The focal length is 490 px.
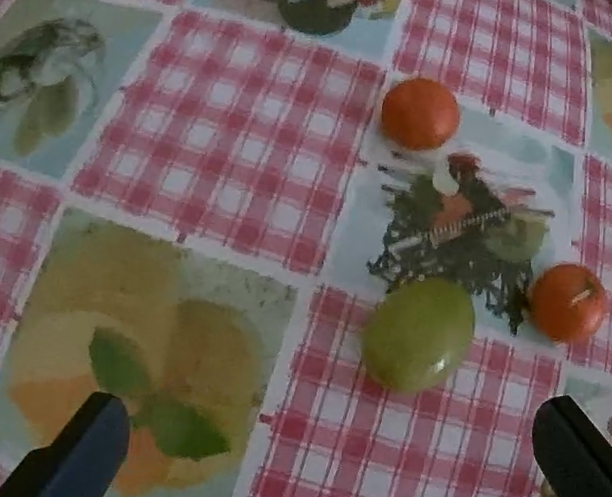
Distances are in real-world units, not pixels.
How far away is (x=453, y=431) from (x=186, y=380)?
113 mm

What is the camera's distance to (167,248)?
0.668ft

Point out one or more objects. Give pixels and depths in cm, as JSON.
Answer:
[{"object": "green fruit", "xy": [420, 334], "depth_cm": 16.9}]

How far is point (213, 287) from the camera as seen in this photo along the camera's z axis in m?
0.200

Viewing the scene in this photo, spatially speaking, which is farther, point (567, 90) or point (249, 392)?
point (567, 90)

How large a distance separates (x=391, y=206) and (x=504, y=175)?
2.60 inches

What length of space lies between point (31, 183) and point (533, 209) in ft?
0.813

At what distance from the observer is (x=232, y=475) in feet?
0.577

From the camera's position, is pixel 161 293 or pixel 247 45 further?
pixel 247 45

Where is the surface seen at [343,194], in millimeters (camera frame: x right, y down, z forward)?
(17, -24, 220)

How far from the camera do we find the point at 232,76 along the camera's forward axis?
236 millimetres

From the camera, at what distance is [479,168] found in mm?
233

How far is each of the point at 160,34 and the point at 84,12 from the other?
0.184 feet

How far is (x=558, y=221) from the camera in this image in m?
0.228

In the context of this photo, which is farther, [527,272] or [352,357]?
[527,272]

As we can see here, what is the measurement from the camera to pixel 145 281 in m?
0.198

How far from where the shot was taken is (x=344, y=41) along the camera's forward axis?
0.818 ft

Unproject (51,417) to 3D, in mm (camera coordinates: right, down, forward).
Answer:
(-106, 69, 174)
